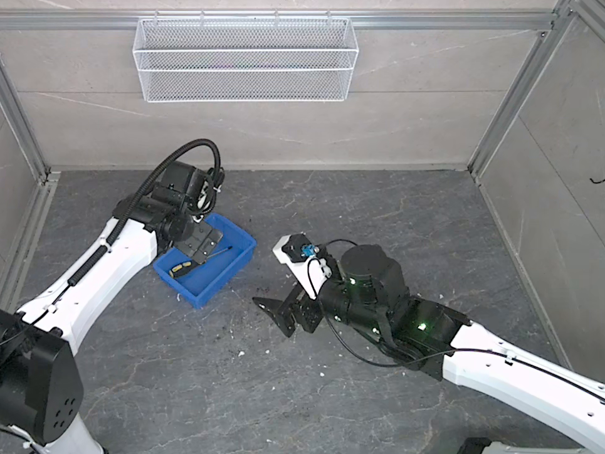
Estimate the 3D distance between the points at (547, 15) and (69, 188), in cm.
116.1
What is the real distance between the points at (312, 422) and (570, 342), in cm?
58.2
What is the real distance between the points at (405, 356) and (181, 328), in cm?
51.1
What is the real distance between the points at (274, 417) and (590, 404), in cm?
51.4
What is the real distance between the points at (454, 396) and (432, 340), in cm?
41.8
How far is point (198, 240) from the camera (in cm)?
78.1
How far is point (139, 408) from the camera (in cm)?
84.4
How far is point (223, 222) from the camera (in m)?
1.056
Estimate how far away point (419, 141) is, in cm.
121.3
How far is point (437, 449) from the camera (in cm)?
80.2
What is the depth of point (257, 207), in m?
1.148
